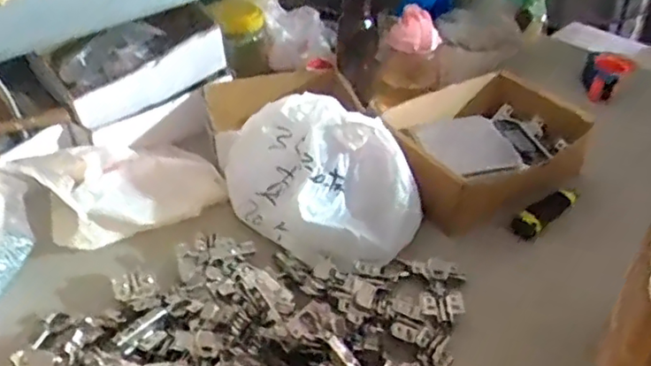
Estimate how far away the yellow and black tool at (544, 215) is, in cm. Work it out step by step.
Edge pixels: (517, 236), (573, 189)
Physical size parallel to the image plane ≈ 11.4 cm
Size in pixels = √((573 - 517)² + (236 - 189)²) = 73 px
Focal length ≈ 620 px
Distance = focal length · physical size / size in pixels = 620 · 11.4 / 73 = 96.8 cm
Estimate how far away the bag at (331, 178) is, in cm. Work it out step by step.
Edge pixels: (225, 180), (415, 180)
Physical size parallel to the image plane ≈ 26.4 cm
Size in pixels = 415 - 225 = 190 px
Distance = focal length · physical size / size in pixels = 620 · 26.4 / 190 = 86.1 cm
